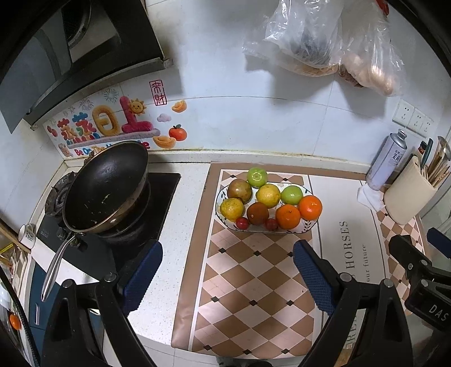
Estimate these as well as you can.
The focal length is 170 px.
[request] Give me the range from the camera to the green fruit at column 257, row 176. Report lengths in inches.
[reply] 17.3
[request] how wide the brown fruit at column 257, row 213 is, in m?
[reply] 0.052
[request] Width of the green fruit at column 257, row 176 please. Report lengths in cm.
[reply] 5.3
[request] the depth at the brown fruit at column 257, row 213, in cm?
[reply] 39.7
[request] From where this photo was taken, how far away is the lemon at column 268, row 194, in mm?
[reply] 423
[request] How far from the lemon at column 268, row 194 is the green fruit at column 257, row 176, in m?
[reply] 0.054
